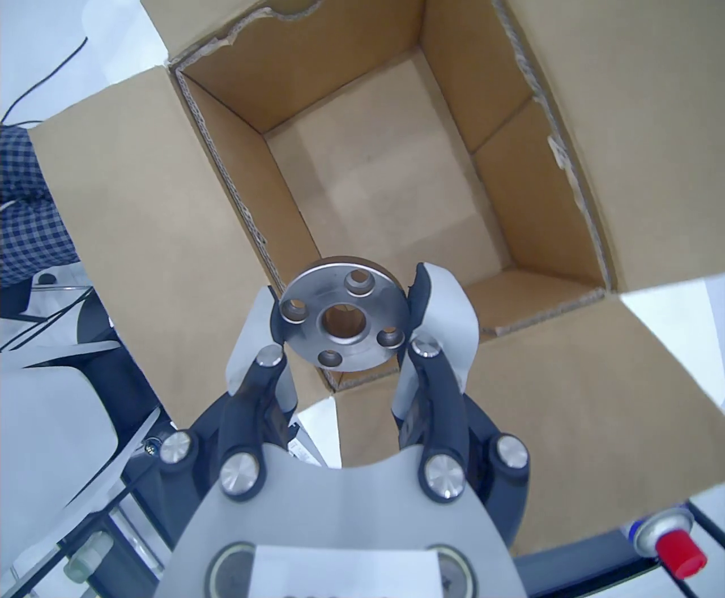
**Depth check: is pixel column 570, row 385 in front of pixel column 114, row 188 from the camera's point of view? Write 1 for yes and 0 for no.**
1

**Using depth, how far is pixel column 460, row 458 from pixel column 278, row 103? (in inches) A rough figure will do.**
14

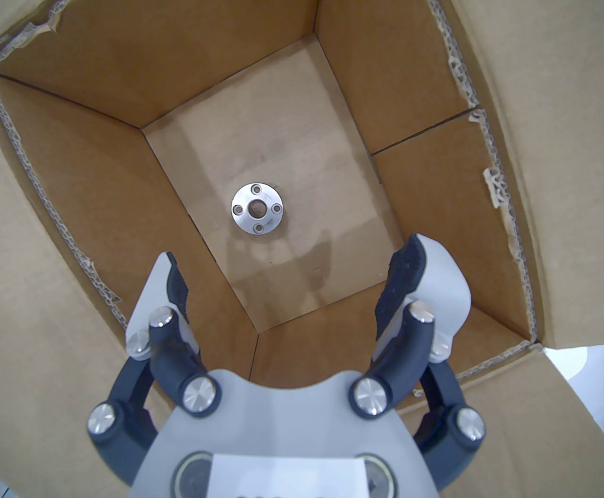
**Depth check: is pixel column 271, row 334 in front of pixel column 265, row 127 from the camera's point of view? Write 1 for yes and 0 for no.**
0

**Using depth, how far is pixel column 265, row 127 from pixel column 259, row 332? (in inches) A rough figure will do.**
10

